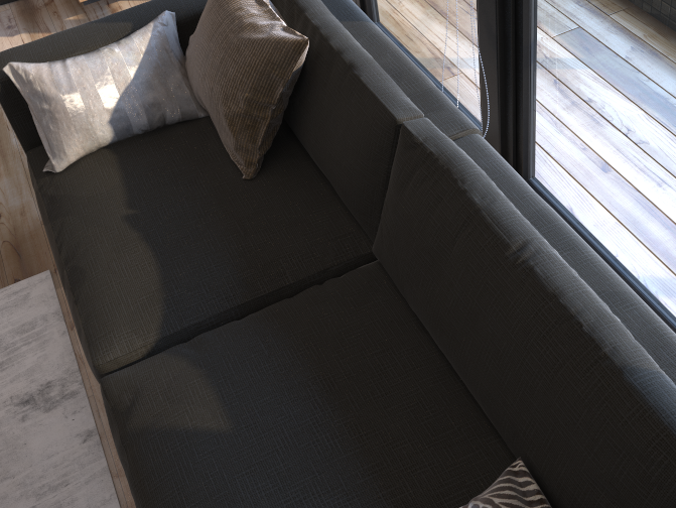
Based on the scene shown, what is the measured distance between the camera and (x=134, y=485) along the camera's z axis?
176 centimetres

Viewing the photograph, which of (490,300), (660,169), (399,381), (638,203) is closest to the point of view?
(490,300)

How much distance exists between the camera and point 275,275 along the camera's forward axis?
2.08m

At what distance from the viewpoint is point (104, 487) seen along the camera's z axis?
7.08 feet

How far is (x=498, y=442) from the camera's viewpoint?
1.67m

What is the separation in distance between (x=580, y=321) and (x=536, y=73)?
3.51ft

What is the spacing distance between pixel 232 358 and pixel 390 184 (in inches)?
19.5

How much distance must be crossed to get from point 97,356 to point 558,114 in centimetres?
129

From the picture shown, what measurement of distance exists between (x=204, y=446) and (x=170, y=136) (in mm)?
1017

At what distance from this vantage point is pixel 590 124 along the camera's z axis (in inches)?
85.9

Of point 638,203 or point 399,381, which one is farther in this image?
point 638,203

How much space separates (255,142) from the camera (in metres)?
2.28

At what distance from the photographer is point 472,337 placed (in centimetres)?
166

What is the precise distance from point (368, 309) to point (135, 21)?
45.4 inches

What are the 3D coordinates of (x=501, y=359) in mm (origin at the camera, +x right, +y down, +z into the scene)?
(290, 187, 1585)

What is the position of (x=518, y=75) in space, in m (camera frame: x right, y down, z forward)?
(0.49, -0.48, 2.39)

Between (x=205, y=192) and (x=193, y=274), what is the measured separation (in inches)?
11.1

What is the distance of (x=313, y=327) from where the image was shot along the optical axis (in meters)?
1.93

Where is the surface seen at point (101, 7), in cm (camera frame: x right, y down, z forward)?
(-101, -105, 381)

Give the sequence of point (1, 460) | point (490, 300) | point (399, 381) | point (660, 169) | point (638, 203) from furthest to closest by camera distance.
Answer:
1. point (1, 460)
2. point (638, 203)
3. point (660, 169)
4. point (399, 381)
5. point (490, 300)

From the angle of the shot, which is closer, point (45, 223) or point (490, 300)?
point (490, 300)

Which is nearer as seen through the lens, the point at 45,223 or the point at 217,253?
the point at 217,253

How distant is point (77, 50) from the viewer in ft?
8.08
